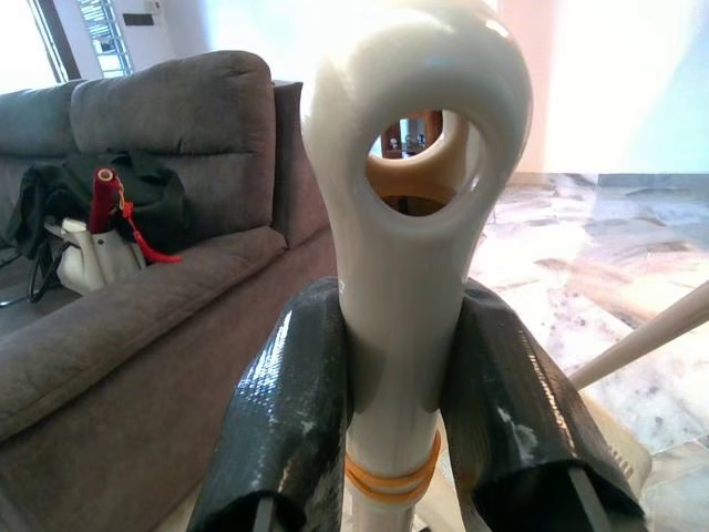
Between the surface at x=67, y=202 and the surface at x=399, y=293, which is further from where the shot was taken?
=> surface at x=67, y=202
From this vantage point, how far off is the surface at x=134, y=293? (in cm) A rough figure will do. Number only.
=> 84
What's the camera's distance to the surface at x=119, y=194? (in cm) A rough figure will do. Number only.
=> 83
